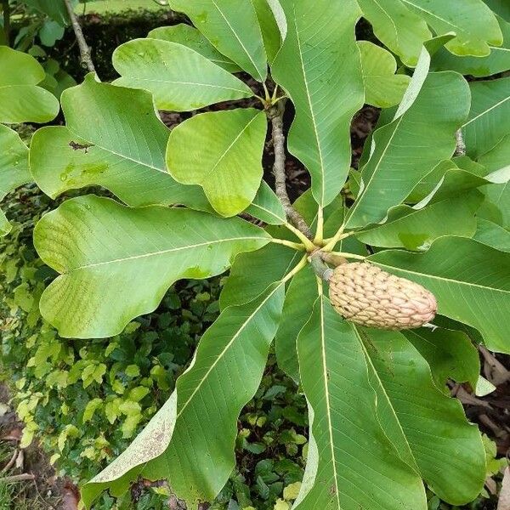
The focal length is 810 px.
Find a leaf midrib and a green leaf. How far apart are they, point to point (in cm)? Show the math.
Leaf midrib: pixel (164, 252), depth: about 80.6 cm
Green leaf: pixel (127, 258), depth: about 79.2 cm
Gap in the image plane: about 3.5 cm
Depth gap = 80.6 - 79.2 = 1.4 cm
Straight-line distance = sqrt(gap in the image plane^2 + depth gap^2) = sqrt(3.5^2 + 1.4^2) = 3.8 cm
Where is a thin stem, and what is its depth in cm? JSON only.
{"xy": [280, 169], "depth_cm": 95.5}
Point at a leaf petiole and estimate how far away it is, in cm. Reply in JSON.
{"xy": [289, 244], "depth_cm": 84.8}
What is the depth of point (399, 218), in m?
0.832
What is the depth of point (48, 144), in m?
0.789
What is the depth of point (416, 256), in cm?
81.2
